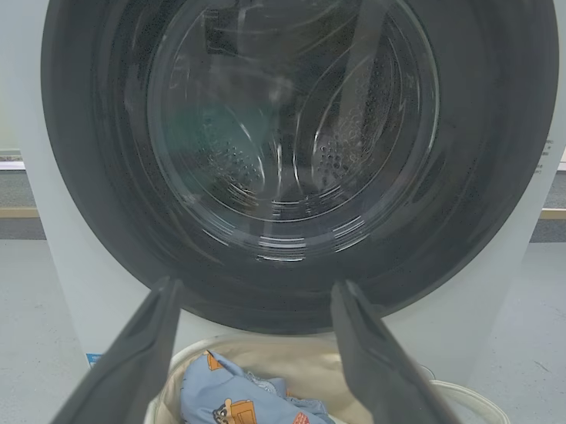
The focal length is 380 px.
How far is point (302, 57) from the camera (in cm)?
39.4
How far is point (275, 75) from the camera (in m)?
0.41
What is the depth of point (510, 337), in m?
0.84
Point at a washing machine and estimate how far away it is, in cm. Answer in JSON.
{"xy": [294, 134], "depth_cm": 44.5}
